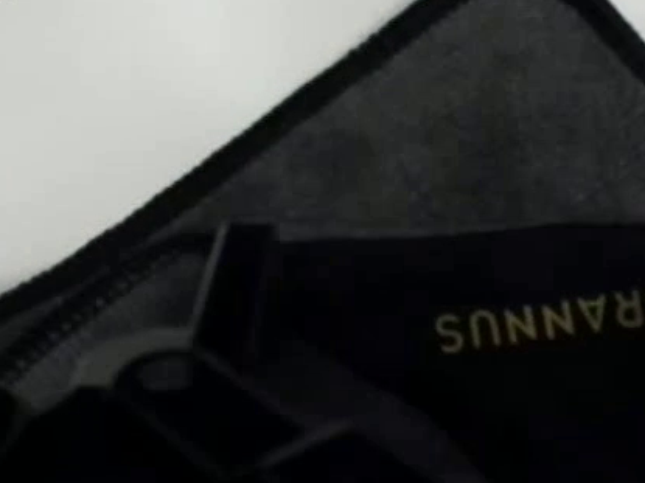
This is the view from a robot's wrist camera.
How far does the camera sit from pixel <327, 257>? (in mm) Roughly is fine. Just the number. -> 219
the depth at pixel <291, 437>? (in mm) Roughly is fine. Just the number. -> 102
Length of the straight line joining pixel <171, 86> and pixel <291, 437>? (in mm) Roughly is fine. Just the number. -> 150
how far away is pixel <543, 309> from the camera in this shot
(in mm) Roughly is fine. Just the number. -> 214
I'd like the distance from the camera to pixel <314, 112>. (in mm) Roughly is fine. Just the number. -> 233
the depth at pixel <171, 86>? (in mm) Roughly is fine. Just the number. -> 240
Work out how far pixel <619, 66> is from the camera's viewpoint. (in mm) Roughly is fine. Just the number. -> 228
Based on this photo, what's the distance between pixel <314, 112> and pixel <327, 257>? (in mm) Roughly is fine. Just the number. -> 33
